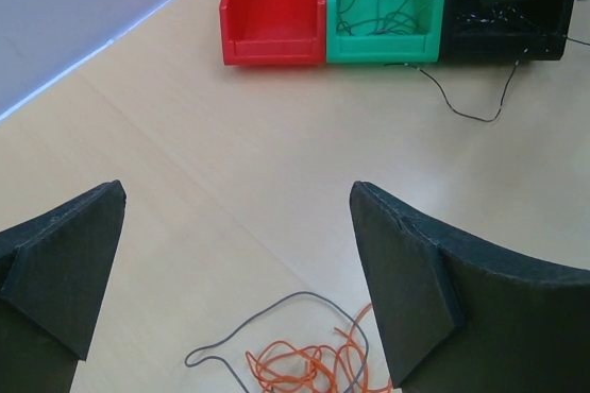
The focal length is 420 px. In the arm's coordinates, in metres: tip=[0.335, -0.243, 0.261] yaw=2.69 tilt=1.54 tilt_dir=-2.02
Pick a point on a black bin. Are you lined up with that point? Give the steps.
Black bin: pixel (506, 32)
Going straight down, the gripper lands at: (296, 338)
Offset right in the picture ≈ 0.246 m
Offset up in the picture ≈ 0.278 m
Picture right, in the arm's axes = (cos(yaw), sin(yaw)) = (cos(2.69), sin(2.69)) = (-0.900, 0.436)
Picture up, in the arm's axes = (-sin(yaw), cos(yaw)) = (-0.436, -0.900)
Move = offset right × picture right + offset up × picture up = 0.246 × (-0.900, 0.436) + 0.278 × (-0.436, -0.900) = (-0.343, -0.143) m
Target = tip + move = (0.335, -0.243) + (-0.343, -0.143) = (-0.008, -0.386) m
Length of the move = √((-0.343)² + (-0.143)²) = 0.372 m
Lined up (within 0.02 m)? 0.372 ≥ 0.02, so no
